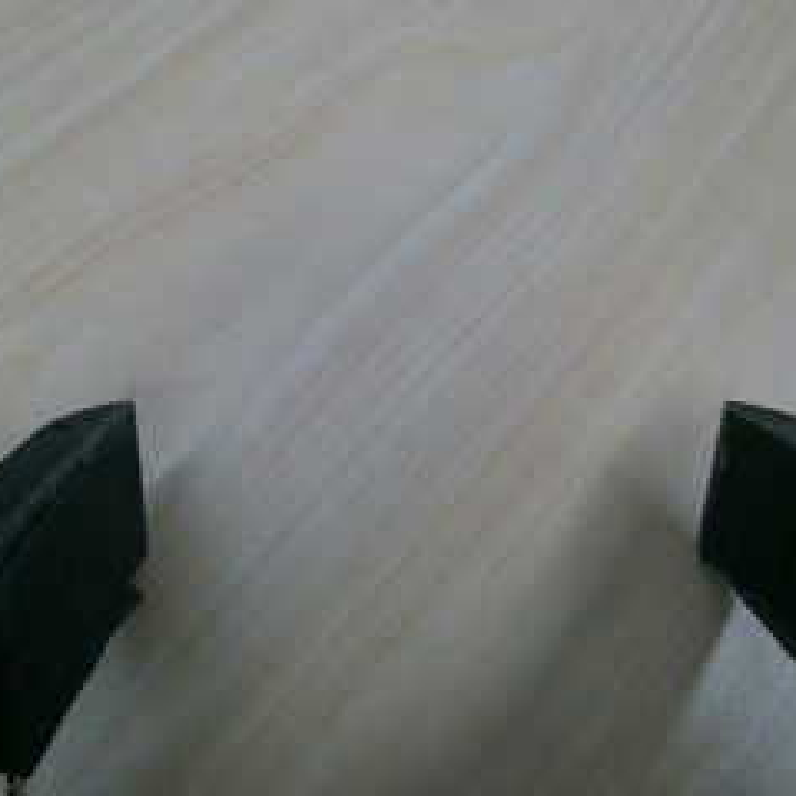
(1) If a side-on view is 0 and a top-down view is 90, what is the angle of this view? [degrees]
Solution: 68
